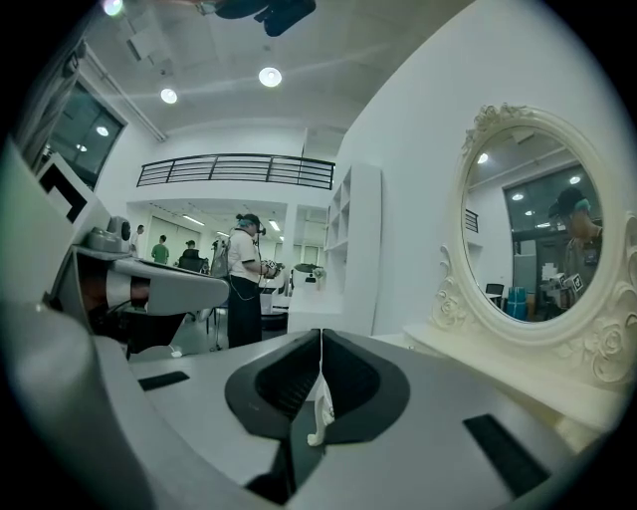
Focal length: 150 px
The spot at (294, 299) is at a depth of 1.29 metres.
The spot at (354, 278) appears at a camera distance of 1.02 metres.
The camera sees the spot at (237, 150) at a depth of 3.30 metres.
In this image, the depth of the spot at (402, 284) is roughly 0.78 metres.
The image puts the spot at (328, 173) at a depth of 3.67 metres.
